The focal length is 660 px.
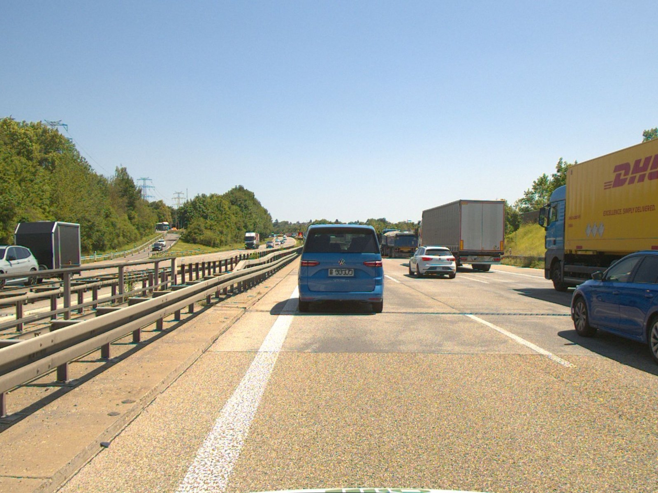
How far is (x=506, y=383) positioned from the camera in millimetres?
7221

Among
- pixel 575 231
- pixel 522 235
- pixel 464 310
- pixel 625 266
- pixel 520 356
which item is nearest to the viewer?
pixel 520 356

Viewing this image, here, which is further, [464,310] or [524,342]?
[464,310]

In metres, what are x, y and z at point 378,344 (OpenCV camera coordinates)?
(0.73, 1.38, 9.75)

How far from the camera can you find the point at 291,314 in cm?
1380

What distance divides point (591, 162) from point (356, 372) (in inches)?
583

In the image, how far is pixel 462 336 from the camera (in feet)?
35.1

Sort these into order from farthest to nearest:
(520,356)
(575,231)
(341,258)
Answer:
(575,231) → (341,258) → (520,356)

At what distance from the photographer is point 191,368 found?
7.93 metres

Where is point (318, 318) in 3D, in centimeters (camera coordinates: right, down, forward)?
(-20, 134, 1297)

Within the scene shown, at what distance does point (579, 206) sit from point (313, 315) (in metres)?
11.2

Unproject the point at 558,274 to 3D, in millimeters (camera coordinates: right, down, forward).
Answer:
(7883, 913, 22642)

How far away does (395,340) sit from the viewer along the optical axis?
1016cm

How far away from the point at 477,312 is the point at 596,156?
25.5ft

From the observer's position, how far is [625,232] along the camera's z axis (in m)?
17.5

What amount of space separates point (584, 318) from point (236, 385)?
22.2 feet

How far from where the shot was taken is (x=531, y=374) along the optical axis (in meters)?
7.69

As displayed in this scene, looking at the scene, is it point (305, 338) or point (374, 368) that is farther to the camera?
point (305, 338)

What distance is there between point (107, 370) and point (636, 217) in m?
14.2

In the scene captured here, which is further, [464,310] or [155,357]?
[464,310]

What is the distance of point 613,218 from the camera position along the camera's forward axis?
716 inches

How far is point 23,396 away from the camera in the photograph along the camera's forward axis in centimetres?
596

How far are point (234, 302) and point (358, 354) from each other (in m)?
6.92
